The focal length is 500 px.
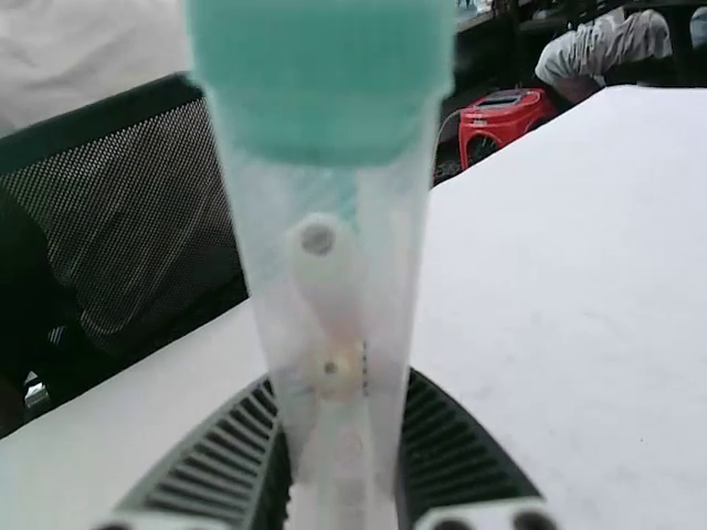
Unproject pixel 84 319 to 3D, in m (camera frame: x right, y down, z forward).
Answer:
(-0.328, 0.067, 0.608)

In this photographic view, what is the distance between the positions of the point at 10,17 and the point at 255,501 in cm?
74.2

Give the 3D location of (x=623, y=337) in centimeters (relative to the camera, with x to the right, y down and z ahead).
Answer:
(16.4, 4.4, 30.6)

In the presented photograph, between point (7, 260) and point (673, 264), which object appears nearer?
point (673, 264)

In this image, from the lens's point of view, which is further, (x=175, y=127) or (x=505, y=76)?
(x=505, y=76)

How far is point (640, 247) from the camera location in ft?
1.225

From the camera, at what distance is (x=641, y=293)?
0.333 m

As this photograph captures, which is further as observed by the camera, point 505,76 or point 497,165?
point 505,76

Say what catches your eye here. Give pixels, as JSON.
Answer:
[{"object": "translucent pouch", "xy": [326, 277]}]

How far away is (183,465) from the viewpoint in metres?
0.120

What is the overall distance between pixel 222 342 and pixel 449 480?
349mm

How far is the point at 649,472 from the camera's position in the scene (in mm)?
232

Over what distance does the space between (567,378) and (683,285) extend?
10.9 cm

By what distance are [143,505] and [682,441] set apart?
0.244m

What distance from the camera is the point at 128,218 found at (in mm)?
554

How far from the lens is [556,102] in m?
1.663

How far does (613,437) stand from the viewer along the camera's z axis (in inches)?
9.94

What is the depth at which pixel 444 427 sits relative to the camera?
0.136m
